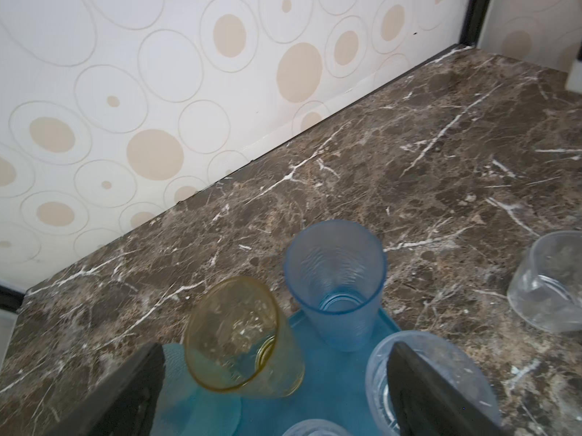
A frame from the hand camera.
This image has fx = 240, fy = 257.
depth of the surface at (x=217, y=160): 55 centimeters
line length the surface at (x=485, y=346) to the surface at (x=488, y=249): 11 centimeters
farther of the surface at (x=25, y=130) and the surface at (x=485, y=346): the surface at (x=25, y=130)
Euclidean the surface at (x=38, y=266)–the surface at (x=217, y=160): 45 centimeters
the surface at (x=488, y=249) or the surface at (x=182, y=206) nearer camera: the surface at (x=488, y=249)
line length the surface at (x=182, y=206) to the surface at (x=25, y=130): 27 centimeters
